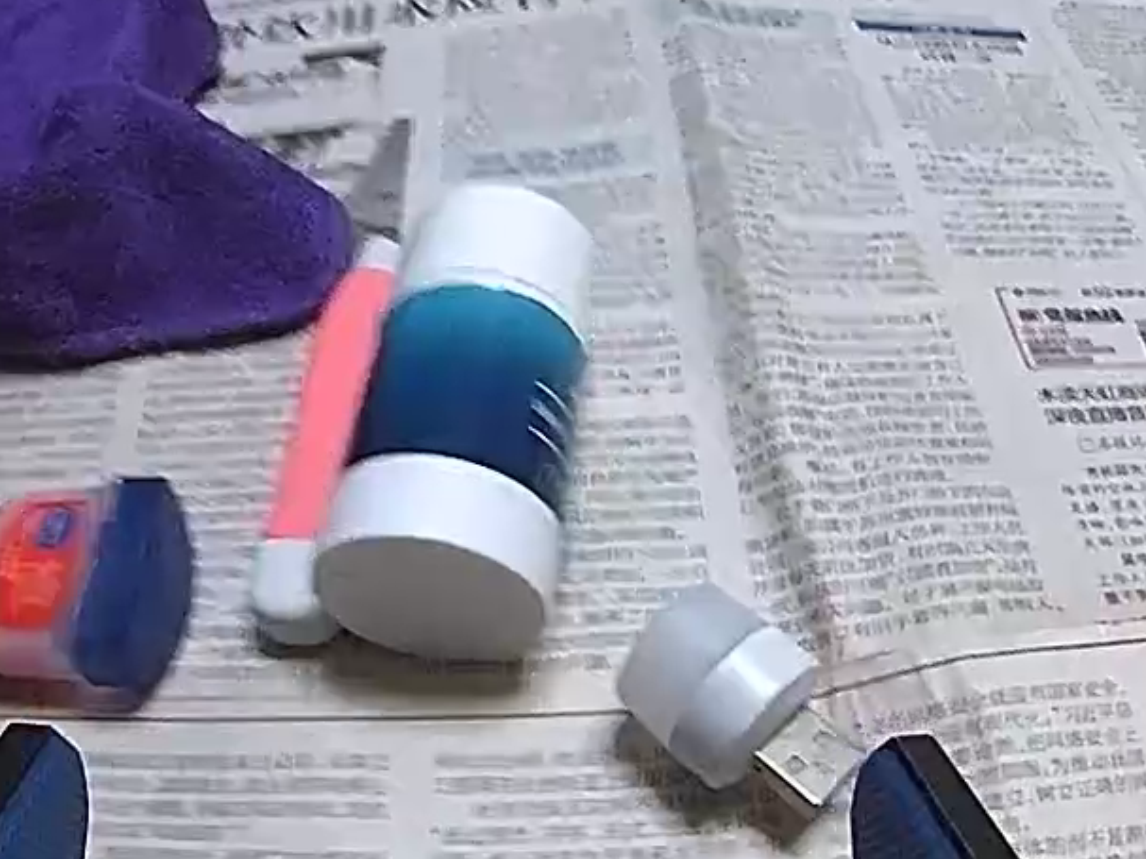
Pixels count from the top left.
If a robot misplaced the blue-lidded jar onto the small white cap at x=710, y=682's location, which direction in the image fixes it, right or left?
Answer:
left
If this photo were mirrored left-to-right, would the blue-lidded jar appear on the left or right of the small white cap at x=710, y=682?
Answer:
right
If this image were a map with north pointing down, which of the blue-lidded jar or the blue-and-white bottle at x=474, y=418 would lie further north?
Answer:
the blue-lidded jar
